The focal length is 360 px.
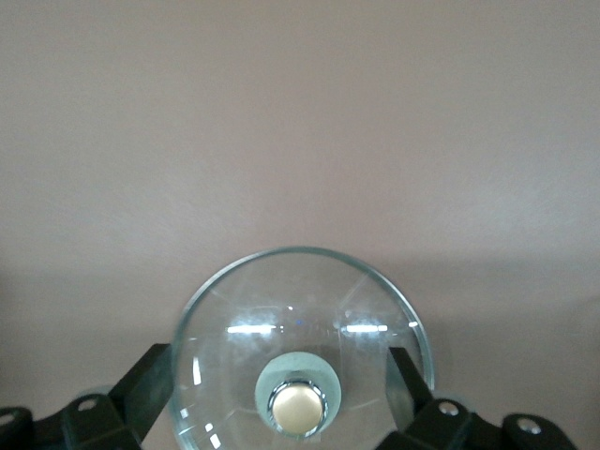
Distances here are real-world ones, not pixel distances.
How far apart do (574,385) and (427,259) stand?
174 mm

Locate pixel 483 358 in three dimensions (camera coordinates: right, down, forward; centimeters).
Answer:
(16.3, 11.7, 32.7)

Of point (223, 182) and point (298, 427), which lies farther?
point (223, 182)

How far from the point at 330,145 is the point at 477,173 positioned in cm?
13.9

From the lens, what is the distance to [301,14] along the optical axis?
0.34 meters

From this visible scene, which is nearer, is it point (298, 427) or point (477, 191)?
point (298, 427)

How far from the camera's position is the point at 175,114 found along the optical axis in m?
0.34

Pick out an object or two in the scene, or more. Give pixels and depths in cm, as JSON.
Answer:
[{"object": "lid", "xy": [234, 357], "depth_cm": 32.7}]

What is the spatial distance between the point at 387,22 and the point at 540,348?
0.33 metres

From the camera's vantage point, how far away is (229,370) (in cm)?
32.6

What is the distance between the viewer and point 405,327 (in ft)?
1.07

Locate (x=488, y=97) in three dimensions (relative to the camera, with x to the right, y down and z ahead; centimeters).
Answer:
(17.4, -12.3, 33.8)

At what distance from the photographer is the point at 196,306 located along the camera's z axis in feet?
1.08

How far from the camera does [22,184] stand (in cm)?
33.5

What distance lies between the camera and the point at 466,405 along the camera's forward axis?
0.32m

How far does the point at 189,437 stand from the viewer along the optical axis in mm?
323

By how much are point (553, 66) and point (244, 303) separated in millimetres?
364

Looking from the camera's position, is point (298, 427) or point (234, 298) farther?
point (234, 298)
